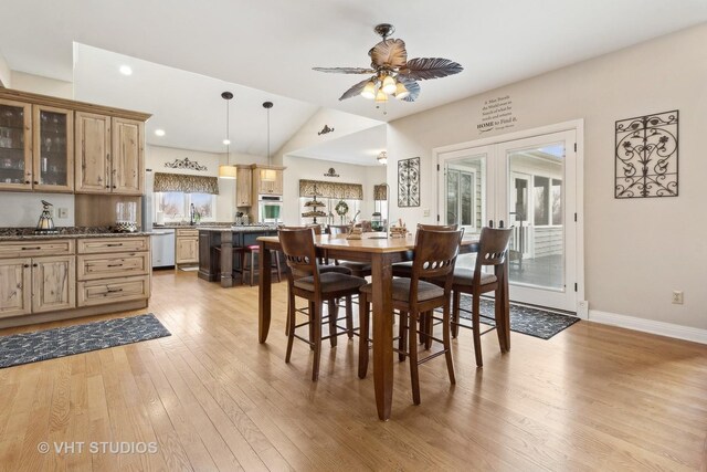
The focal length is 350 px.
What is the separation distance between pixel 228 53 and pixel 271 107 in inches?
157

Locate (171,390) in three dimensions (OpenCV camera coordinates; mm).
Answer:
(-1076, 915, 2096)

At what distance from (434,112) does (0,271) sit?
198 inches

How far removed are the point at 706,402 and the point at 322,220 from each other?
851cm

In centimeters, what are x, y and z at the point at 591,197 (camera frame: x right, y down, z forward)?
(233, -38, 347)

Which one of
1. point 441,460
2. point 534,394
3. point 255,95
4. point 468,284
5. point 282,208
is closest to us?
point 441,460

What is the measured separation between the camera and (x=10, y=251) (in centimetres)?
322

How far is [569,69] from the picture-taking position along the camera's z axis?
3590mm

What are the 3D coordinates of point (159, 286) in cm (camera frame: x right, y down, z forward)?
(-298, 78, 545)

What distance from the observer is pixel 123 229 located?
4055 millimetres

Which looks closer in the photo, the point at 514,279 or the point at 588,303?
the point at 588,303

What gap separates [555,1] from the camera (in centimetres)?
256

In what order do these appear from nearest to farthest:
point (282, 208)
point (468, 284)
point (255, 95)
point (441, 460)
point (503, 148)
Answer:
point (441, 460)
point (468, 284)
point (503, 148)
point (255, 95)
point (282, 208)

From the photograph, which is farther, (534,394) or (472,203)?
(472,203)

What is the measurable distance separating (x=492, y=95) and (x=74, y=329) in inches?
197

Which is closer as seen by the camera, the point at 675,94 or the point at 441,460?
the point at 441,460

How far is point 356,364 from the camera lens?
2494mm

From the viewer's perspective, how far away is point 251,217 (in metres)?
8.59

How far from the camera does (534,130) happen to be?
385 centimetres

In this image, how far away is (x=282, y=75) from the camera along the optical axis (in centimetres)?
387

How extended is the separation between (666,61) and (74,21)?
16.0 ft

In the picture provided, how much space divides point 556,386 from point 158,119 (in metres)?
7.69

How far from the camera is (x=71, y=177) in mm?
3738
